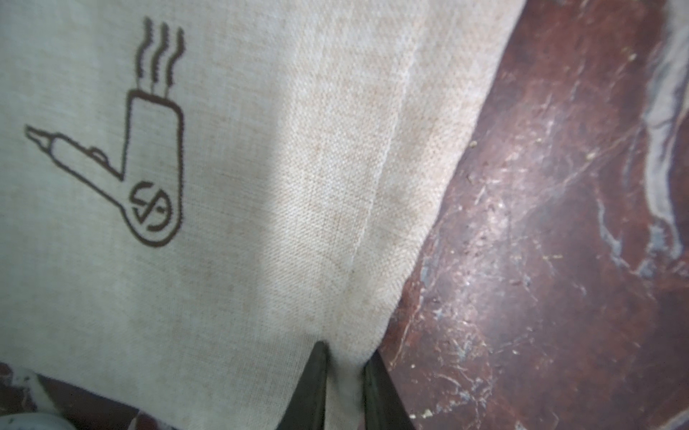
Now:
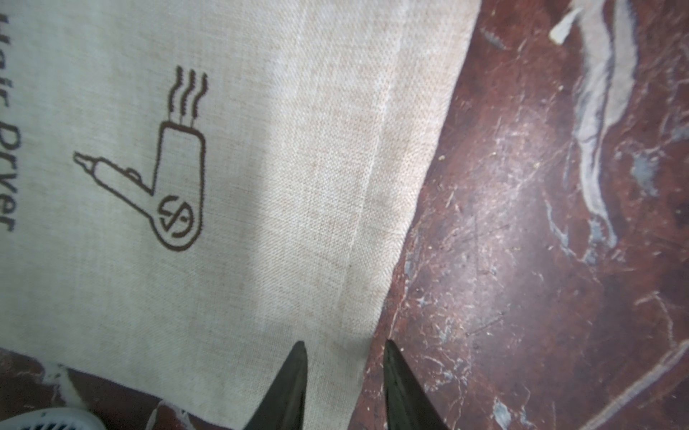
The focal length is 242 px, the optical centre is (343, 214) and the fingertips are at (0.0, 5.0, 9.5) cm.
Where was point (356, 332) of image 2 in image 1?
[352, 350]
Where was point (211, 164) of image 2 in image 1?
[190, 145]
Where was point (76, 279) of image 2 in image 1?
[38, 275]
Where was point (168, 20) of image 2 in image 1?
out of view
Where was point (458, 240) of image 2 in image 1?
[487, 244]
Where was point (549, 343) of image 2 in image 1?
[586, 366]
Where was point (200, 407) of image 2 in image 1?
[183, 421]
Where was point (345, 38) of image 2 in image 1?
out of view
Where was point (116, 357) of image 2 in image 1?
[87, 363]
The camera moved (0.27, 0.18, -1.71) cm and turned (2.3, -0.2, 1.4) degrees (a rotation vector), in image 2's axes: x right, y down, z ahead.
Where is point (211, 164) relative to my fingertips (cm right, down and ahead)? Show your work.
In image 1: (190, 145)
Lens distortion: small
With the camera's turn undone = (190, 145) rotated by (-2.3, 0.2, -1.4) degrees = (191, 159)
Disparity in x = 191 - 211 = -20 px
Pixels from centre = 191 - 343 = -152 px
Depth = (focal length · move right - pixels from centre · move ahead) / disparity = (242 · 0.27 - (-152) · (-1.71)) / (-20) = (65.34 - 259.92) / (-20) = -194.58 / (-20) = 9.7 cm
Right of the camera = (x - centre x) · depth / focal length = (211 - 343) · 9.7 / 242 = -5.3 cm
Down from the camera = (y - centre y) · depth / focal length = (164 - 214) · 9.7 / 242 = -2.0 cm
From the fingertips = (right, down, depth) - fingertips = (-5.3, -2.0, 9.7) - (0.0, 5.0, 9.5) = (-5.3, -7.0, 0.2) cm
Between the fingers? no
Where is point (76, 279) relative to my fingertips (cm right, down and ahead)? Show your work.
In image 1: (38, 275)
Lens distortion: small
With the camera's turn undone = (38, 275) rotated by (-2.3, 0.2, -1.4) degrees = (38, 293)
Disparity in x = 38 - 76 = -38 px
Pixels from centre = 38 - 343 = -305 px
Depth = (focal length · move right - pixels from centre · move ahead) / disparity = (242 · 0.27 - (-305) · (-1.71)) / (-38) = (65.34 - 521.55) / (-38) = -456.21 / (-38) = 12.0 cm
Right of the camera = (x - centre x) · depth / focal length = (76 - 343) · 12.0 / 242 = -13.2 cm
Down from the camera = (y - centre y) · depth / focal length = (279 - 214) · 12.0 / 242 = 3.2 cm
From the fingertips = (right, down, depth) - fingertips = (-13.2, 3.2, 12.0) - (0.0, 5.0, 9.5) = (-13.2, -1.8, 2.5) cm
Between the fingers? no
